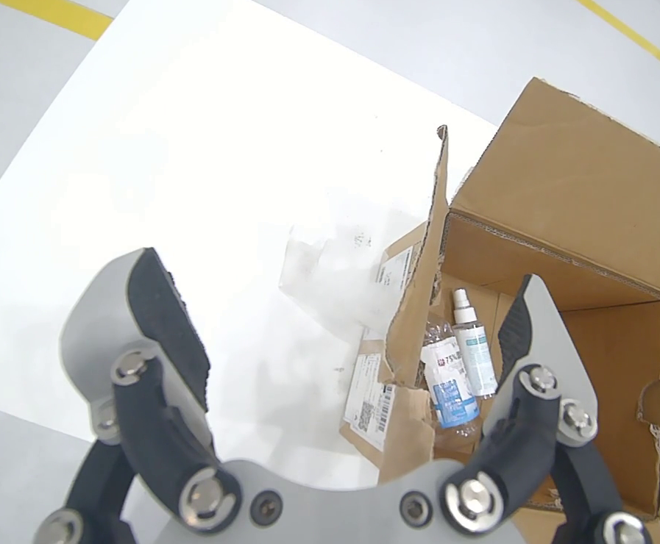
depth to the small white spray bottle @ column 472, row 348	16.8 inches
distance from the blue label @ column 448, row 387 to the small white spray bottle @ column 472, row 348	2.8 inches
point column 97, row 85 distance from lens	16.3 inches
